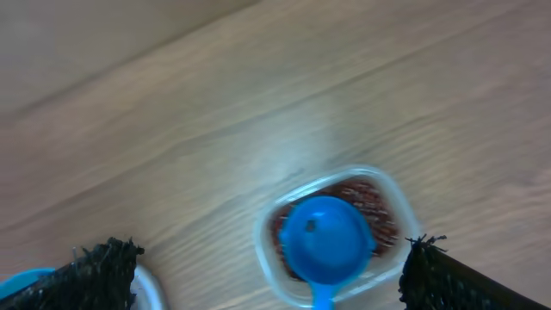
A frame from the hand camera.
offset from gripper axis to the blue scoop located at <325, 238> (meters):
right: 0.06 / down: 0.14
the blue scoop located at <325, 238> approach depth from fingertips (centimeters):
17
